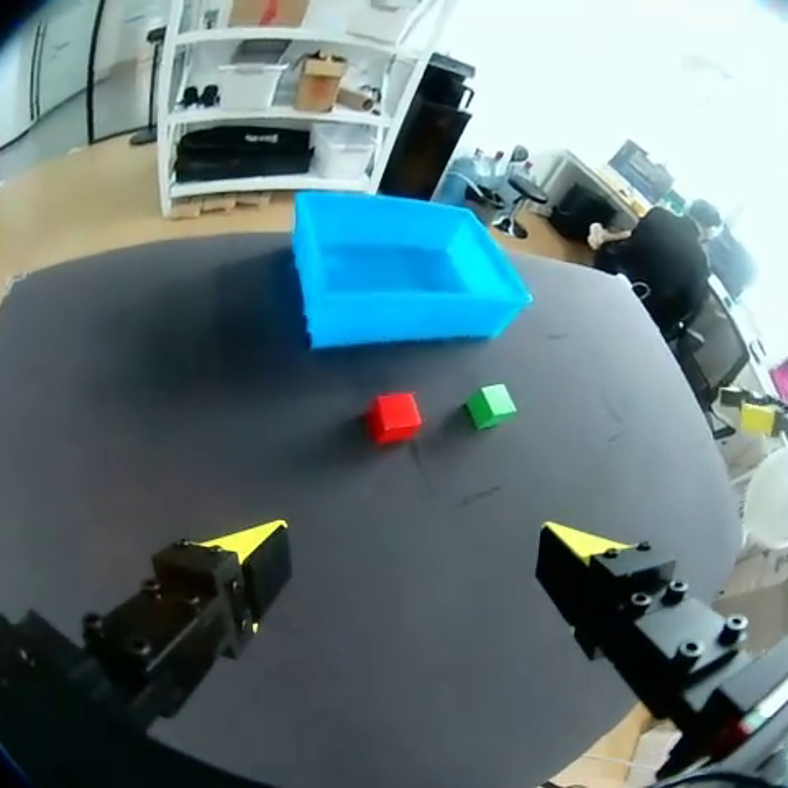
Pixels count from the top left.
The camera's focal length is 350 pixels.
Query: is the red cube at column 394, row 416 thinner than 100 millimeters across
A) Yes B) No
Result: A
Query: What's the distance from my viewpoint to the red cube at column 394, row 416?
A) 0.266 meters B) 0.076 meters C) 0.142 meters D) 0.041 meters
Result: A
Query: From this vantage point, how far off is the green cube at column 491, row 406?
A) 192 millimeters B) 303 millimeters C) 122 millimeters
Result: B
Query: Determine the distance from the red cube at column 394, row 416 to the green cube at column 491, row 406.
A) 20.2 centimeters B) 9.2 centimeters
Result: B
